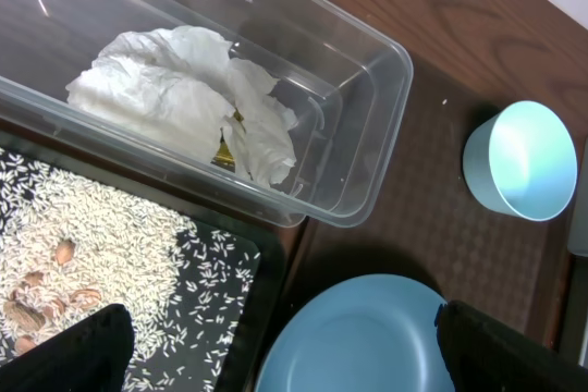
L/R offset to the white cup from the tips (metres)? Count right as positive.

0.266

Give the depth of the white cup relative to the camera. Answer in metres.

0.391

